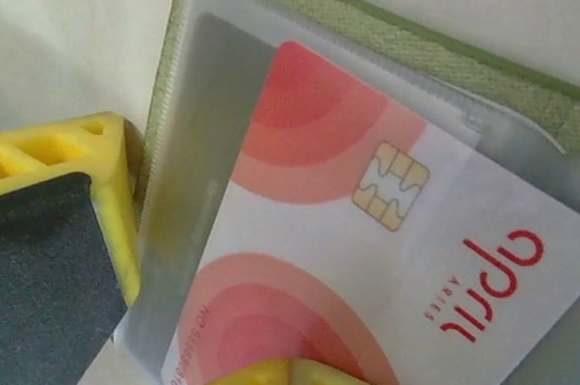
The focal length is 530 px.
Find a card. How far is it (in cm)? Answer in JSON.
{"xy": [374, 250], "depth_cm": 9.0}
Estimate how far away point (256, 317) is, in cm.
11.0
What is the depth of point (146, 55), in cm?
11.3
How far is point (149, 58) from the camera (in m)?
0.113
